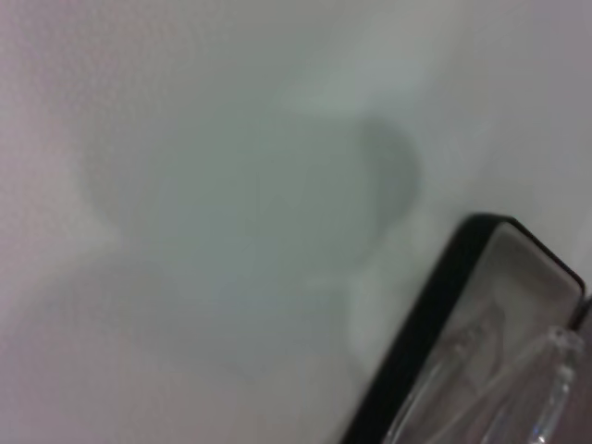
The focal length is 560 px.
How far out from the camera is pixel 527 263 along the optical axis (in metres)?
0.220

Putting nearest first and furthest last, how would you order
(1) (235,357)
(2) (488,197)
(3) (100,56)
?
(3) (100,56) → (1) (235,357) → (2) (488,197)

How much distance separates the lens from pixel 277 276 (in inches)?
6.43

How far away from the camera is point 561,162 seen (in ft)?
0.727

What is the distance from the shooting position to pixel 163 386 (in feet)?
0.498

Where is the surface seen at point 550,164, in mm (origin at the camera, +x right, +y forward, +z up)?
(96, 218, 23)

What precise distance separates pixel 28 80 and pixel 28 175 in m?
0.020

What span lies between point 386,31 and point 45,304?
116mm

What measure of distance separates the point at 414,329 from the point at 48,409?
11.8 cm

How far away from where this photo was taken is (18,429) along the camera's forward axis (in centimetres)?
13.4

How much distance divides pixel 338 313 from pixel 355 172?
45mm

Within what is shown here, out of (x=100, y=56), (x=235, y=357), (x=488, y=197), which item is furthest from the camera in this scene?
(x=488, y=197)

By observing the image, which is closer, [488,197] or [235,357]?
[235,357]

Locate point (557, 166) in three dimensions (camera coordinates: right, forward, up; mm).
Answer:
(100, 221, 22)

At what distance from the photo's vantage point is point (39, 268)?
12.8 cm

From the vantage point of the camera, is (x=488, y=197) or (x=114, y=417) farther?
(x=488, y=197)

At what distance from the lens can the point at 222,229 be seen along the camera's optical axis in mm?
150

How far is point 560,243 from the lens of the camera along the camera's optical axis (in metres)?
0.234

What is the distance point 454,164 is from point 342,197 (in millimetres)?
47

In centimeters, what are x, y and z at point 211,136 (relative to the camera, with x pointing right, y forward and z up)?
(-2.3, 14.2, 2.2)

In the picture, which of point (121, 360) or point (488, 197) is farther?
point (488, 197)

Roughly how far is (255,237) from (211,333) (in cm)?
2.9

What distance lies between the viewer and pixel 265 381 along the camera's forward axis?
17.0 centimetres
